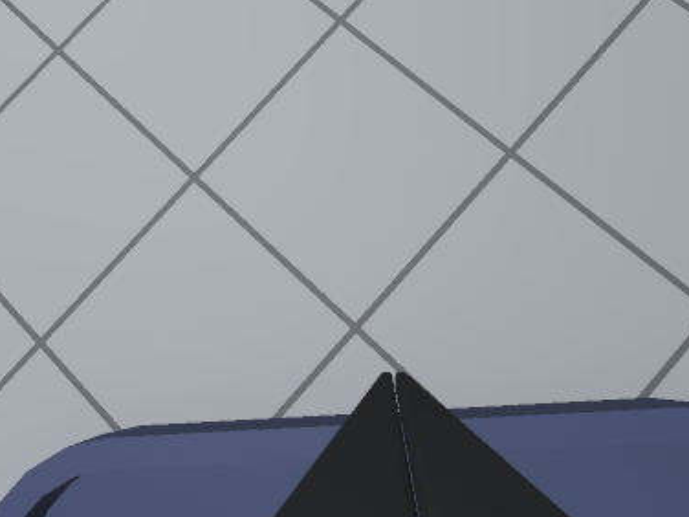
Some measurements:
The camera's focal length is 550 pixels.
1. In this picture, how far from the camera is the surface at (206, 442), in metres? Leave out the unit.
0.111
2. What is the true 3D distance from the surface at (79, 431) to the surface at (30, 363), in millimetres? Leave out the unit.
20
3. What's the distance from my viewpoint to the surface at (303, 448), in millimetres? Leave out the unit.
109
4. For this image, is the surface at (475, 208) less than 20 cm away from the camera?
Yes
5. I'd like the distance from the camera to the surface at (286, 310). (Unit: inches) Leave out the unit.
4.9
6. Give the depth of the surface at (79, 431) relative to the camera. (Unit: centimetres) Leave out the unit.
12.8
